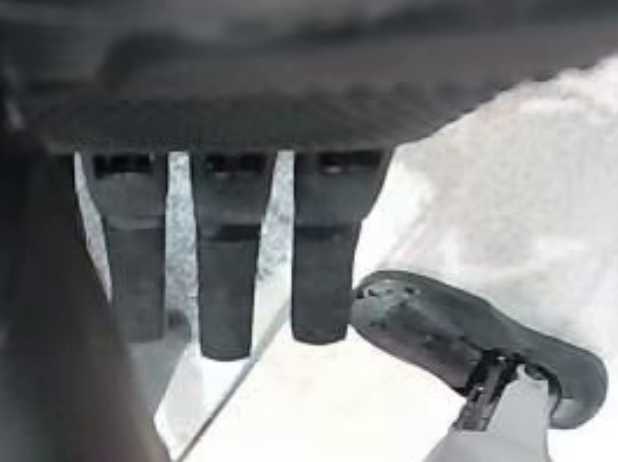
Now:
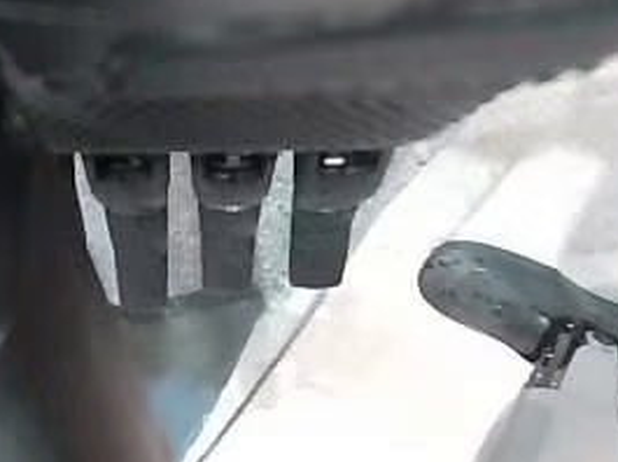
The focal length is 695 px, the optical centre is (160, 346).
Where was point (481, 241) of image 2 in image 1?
[412, 271]
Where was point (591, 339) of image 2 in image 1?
[521, 373]
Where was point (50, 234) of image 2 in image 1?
on the gripper
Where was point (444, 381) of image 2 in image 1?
[375, 410]
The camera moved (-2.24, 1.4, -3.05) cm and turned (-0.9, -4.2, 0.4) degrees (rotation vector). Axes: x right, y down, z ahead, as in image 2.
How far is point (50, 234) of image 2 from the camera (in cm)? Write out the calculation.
Match in image 1: it moves with the camera, so can't triangulate
Depth by eye: about 6.5 cm
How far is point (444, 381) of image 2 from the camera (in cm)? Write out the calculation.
Match in image 1: (375, 410)
Lens distortion: small
Without the rotation = (375, 410) rotated by (0.9, 4.2, -0.4) degrees = (432, 399)
Disparity in y = 399 - 381 = 18 px
Pixels from centre = 399 - 346 = 53 px
Depth = (focal length * move down - pixels from centre * move ahead) / disparity = (695 * 1.4 - 53 * (-3.05)) / 18 = (973 - (-161.65)) / 18 = 1134.65 / 18 = 63.0 cm
